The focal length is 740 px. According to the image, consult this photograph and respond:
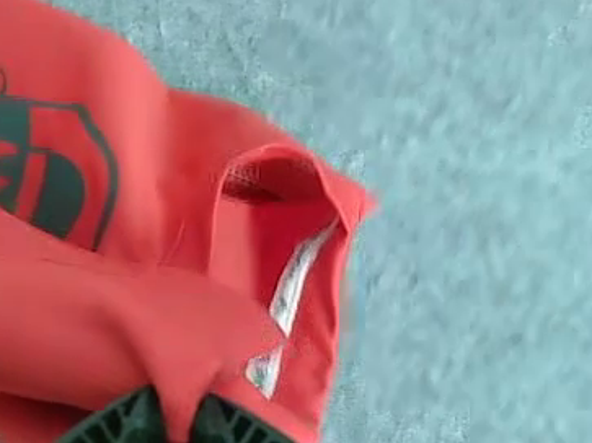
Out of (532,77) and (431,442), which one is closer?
(431,442)

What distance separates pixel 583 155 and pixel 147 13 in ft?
0.646

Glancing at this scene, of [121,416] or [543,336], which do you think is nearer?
[121,416]

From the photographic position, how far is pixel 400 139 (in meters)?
0.322

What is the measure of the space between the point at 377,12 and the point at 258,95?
0.067 meters

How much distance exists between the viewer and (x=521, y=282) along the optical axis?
0.312m

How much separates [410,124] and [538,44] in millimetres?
72

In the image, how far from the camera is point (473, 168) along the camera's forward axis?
32.3 cm

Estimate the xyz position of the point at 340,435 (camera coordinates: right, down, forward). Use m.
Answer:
(0.017, 0.084, 0.285)

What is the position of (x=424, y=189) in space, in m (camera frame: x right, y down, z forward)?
(0.054, -0.013, 0.317)

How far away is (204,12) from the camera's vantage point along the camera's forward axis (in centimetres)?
32.4

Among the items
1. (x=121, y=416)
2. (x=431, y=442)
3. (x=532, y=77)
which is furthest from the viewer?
(x=532, y=77)

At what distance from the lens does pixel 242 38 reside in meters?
0.323

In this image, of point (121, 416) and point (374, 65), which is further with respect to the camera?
point (374, 65)

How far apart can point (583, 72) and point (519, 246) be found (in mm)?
88

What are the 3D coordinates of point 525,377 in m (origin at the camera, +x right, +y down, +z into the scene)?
(0.093, 0.063, 0.302)

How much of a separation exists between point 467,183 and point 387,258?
49 mm

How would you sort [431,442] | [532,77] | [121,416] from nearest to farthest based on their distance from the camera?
[121,416] < [431,442] < [532,77]

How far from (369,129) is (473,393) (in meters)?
0.117

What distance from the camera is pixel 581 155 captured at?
1.090ft

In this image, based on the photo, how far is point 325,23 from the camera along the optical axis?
1.086 ft

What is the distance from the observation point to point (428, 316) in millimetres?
303

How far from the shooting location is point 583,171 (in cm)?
33.0
